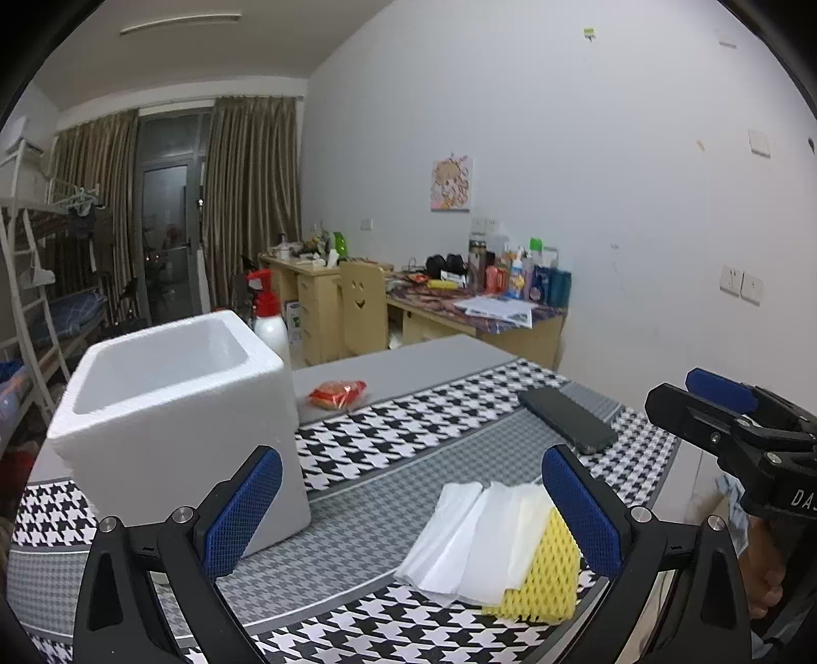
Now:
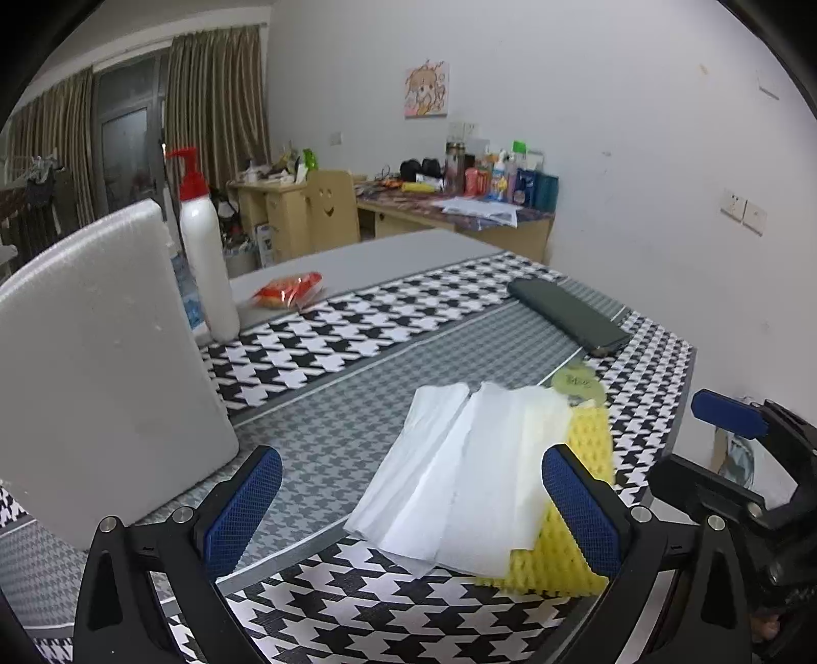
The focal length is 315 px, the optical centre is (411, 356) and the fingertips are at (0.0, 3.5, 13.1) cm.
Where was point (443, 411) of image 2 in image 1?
[464, 501]
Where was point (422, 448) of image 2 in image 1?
[449, 524]
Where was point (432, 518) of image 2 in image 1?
[454, 569]
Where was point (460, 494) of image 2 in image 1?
[473, 554]
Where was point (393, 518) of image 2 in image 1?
[428, 569]
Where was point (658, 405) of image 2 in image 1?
[636, 490]
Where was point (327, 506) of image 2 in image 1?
[380, 563]
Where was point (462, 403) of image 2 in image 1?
[477, 495]
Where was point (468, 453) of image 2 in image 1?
[480, 527]
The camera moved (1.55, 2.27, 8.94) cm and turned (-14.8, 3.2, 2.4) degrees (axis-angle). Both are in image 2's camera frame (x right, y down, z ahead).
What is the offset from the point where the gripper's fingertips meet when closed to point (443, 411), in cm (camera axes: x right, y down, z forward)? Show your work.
Same point in image 1: (464, 501)
Lens distortion: small
With the camera's turn undone = (464, 501) rotated by (14.8, -3.2, -2.4) degrees = (447, 409)
Shift in x = 447 - 443 = 4 px, too small to triangulate
Depth ≈ 19.0 cm
Right of the camera = (x - centre x) · depth / focal length = (443 - 411) · 19.0 / 315 = 1.9 cm
Down from the camera = (y - centre y) · depth / focal length = (411 - 356) · 19.0 / 315 = 3.3 cm
Offset = (right, down, depth) - fingertips = (1.9, 3.3, 19.0) - (0.0, 3.5, 13.1) = (1.9, -0.2, 5.9) cm
Between the fingers? no
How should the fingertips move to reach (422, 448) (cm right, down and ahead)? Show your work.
Same point in image 1: (449, 524)
Lens distortion: too large to triangulate
Depth ≈ 17.0 cm
Right of the camera = (x - centre x) · depth / focal length = (422 - 411) · 17.0 / 315 = 0.6 cm
Down from the camera = (y - centre y) · depth / focal length = (448 - 356) · 17.0 / 315 = 5.0 cm
Offset = (right, down, depth) - fingertips = (0.6, 5.0, 17.0) - (0.0, 3.5, 13.1) = (0.6, 1.5, 3.9) cm
Between the fingers? no
